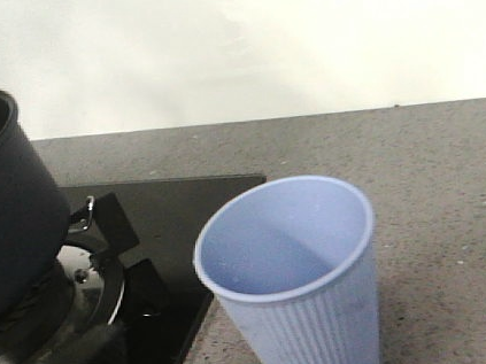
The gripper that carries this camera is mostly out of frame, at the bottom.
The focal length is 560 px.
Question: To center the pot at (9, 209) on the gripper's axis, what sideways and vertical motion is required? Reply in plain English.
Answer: Aligning the claw with the pot at (9, 209) in the gripper's own frame takes 16.7 cm to the left and 3.8 cm down.

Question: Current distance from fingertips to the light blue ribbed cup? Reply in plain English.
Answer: The light blue ribbed cup lies roughly 18.3 cm from the fingertips.

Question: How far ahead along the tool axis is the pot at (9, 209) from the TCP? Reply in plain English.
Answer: Measured along the approach axis, the fingertips are short of the pot by 19.2 cm.

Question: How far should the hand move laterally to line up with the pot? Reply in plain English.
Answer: Compared with the fingertips, the pot sits off to the side by 16.7 cm to the left.

